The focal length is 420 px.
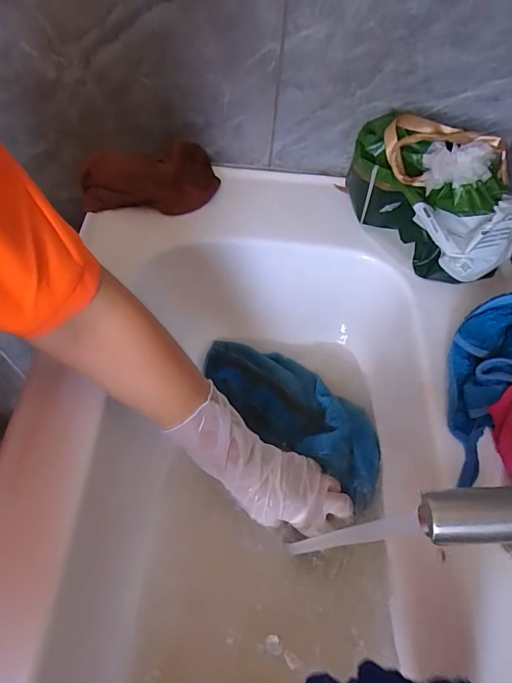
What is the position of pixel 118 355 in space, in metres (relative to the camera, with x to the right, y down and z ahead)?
(-0.102, 0.010, 0.312)

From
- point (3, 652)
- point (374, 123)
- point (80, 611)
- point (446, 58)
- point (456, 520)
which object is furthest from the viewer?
point (374, 123)

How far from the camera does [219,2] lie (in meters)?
0.380

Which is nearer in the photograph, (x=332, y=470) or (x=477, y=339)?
(x=477, y=339)

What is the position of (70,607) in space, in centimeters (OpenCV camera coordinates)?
(-15.6, 22.3, 35.7)

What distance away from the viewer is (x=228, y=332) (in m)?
0.536

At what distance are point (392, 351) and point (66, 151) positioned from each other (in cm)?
46.0

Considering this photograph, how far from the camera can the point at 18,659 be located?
0.290 m

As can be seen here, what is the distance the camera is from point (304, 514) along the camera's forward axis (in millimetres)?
412

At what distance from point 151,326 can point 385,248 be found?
0.291 meters

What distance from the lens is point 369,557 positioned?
0.418 m

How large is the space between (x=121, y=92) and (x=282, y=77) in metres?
0.178

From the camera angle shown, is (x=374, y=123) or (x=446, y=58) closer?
(x=446, y=58)

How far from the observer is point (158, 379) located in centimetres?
32.7

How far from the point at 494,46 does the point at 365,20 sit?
127 mm

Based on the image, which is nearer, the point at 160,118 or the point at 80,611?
the point at 80,611

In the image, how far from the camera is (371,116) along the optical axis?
18.31 inches

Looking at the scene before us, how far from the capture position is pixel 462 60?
40.5 centimetres

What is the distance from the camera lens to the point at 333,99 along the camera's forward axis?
0.454 metres

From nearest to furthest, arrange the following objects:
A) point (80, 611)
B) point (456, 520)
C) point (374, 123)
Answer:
point (456, 520), point (80, 611), point (374, 123)

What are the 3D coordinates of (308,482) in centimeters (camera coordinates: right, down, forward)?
(5.4, 14.5, 43.5)

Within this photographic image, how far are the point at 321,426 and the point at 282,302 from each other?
0.517 feet

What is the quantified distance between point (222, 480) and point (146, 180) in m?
0.333
